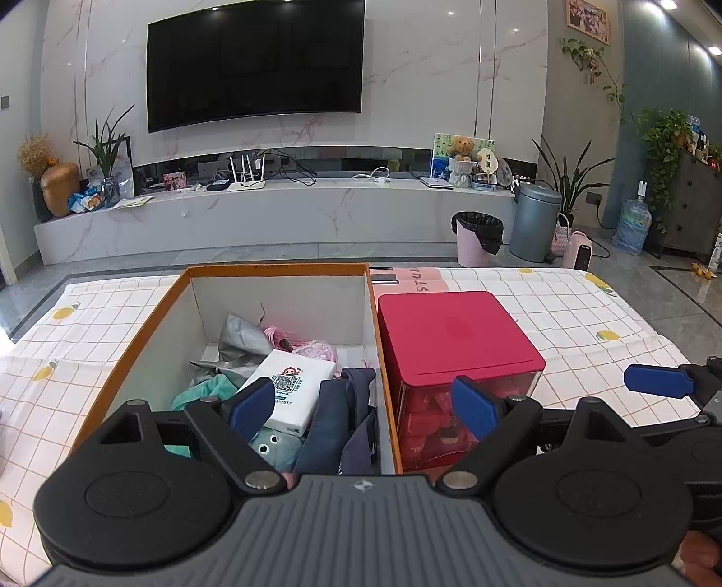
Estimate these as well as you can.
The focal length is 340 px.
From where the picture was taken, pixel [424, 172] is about 1.873 meters away.
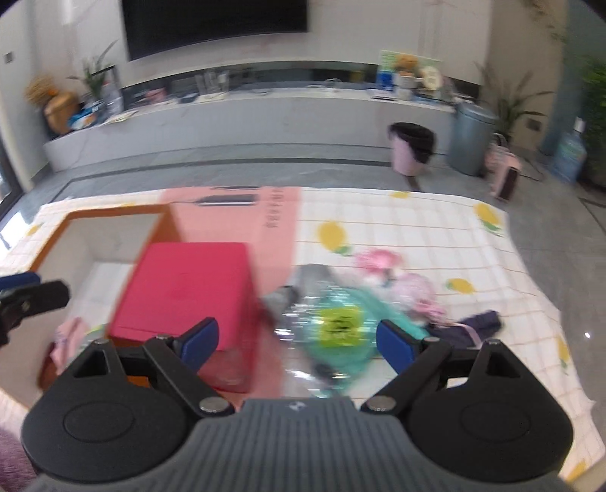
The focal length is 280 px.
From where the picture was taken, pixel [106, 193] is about 1.352 meters away.
